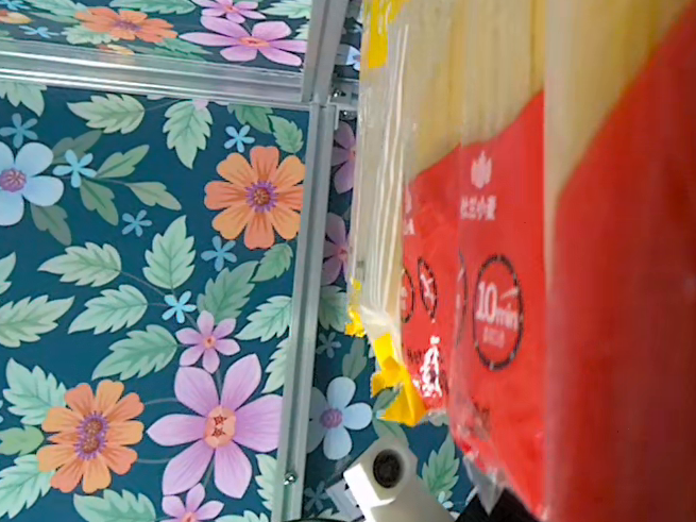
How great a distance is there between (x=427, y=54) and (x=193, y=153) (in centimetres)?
84.8

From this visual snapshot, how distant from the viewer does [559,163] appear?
0.204 feet

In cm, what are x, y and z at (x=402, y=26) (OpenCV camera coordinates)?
(1.9, -8.3, 27.9)

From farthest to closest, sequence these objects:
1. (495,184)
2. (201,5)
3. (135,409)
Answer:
(135,409), (201,5), (495,184)

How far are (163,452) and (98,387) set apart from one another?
0.321 feet

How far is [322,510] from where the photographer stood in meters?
0.983

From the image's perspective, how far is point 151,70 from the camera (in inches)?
40.04

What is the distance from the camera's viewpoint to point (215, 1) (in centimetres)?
82.1

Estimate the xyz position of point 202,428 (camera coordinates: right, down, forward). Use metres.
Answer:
(-0.145, 0.174, 1.001)

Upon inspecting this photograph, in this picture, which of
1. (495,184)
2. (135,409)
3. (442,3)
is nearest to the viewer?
(495,184)

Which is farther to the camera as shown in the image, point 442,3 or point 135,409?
point 135,409

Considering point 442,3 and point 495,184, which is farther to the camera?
point 442,3

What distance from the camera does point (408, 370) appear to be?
25.3 cm

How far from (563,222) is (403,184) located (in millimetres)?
195

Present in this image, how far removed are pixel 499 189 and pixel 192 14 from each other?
782mm

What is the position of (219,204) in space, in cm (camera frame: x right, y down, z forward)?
(-14.4, -7.2, 103.1)

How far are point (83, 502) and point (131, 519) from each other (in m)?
0.050

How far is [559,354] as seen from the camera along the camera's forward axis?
63mm

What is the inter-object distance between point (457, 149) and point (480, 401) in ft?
0.201

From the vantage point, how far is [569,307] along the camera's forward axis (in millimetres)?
61

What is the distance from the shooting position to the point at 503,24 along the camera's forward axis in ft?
0.467

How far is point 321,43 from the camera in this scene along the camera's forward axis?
0.825 m
